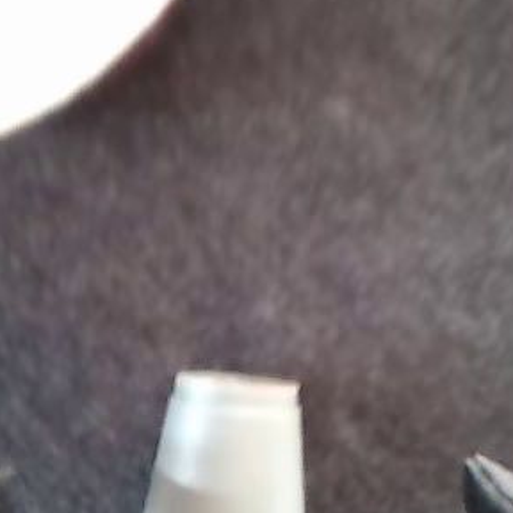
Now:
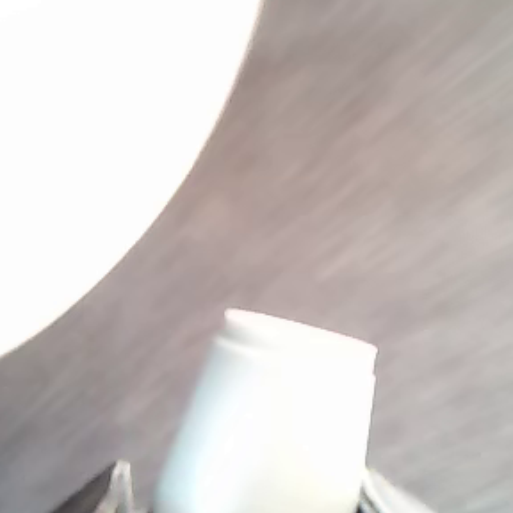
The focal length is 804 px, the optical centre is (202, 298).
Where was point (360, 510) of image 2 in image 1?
on the gripper
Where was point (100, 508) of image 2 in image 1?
on the gripper
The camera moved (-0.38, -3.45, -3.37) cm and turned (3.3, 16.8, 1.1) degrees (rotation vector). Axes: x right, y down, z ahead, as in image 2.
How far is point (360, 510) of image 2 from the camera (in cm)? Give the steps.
In image 1: it moves with the camera, so can't triangulate
Depth ≈ 11.3 cm
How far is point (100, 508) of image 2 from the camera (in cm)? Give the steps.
In image 1: it moves with the camera, so can't triangulate
Depth ≈ 11.3 cm
